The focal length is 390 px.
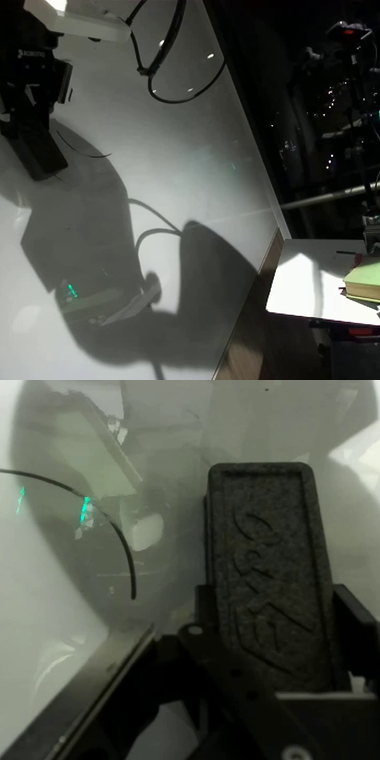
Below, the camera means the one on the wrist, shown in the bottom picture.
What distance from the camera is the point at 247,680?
3.59 inches

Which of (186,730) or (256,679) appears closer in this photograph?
(256,679)

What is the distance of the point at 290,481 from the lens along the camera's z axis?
0.562ft

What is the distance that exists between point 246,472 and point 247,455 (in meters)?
0.051

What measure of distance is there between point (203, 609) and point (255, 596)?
23 mm

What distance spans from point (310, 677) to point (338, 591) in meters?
0.038

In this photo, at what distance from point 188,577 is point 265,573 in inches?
1.85

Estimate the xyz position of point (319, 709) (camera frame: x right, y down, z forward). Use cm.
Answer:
(3.0, 3.3, 9.0)

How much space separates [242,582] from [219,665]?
0.196ft

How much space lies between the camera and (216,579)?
5.96 inches

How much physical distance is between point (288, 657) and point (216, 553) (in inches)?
1.94

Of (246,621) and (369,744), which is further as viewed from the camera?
(246,621)

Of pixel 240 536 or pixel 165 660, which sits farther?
pixel 240 536

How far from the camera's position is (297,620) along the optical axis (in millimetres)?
145

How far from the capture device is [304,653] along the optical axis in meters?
0.140

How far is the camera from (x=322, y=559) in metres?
0.154

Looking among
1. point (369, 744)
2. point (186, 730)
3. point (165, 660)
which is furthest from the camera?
point (186, 730)

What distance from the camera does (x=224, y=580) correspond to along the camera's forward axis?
15.2 cm

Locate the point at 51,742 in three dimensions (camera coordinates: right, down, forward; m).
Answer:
(-0.028, 0.035, 0.080)

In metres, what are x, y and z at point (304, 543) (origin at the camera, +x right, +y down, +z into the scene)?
(0.048, -0.011, 0.160)

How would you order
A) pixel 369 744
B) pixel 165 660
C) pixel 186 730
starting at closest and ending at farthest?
pixel 369 744 < pixel 165 660 < pixel 186 730

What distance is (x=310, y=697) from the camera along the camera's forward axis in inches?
3.69

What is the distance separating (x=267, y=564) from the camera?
0.511ft
